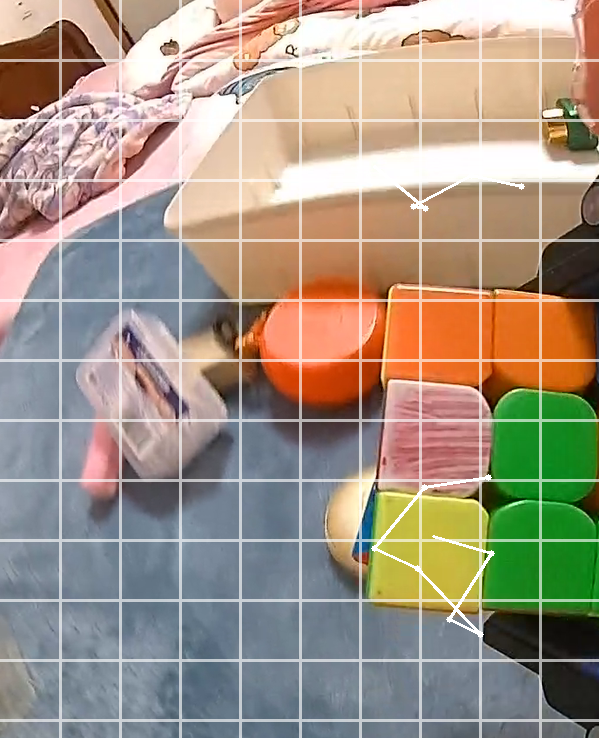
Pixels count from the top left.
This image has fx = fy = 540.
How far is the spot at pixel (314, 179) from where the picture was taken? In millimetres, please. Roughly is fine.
474
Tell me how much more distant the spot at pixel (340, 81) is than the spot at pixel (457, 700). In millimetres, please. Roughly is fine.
262
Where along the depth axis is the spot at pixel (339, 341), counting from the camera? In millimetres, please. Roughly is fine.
287
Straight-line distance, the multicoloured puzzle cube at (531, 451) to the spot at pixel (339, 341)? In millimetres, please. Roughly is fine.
213
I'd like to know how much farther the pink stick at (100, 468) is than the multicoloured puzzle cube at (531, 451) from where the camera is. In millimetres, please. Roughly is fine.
248
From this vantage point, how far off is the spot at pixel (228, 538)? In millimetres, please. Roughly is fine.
282
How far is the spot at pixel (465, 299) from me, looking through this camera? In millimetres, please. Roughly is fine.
86
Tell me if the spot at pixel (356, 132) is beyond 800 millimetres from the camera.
no
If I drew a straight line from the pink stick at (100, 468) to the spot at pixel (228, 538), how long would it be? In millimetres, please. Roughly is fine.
103
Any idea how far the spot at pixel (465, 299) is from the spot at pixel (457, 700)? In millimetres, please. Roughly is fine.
187
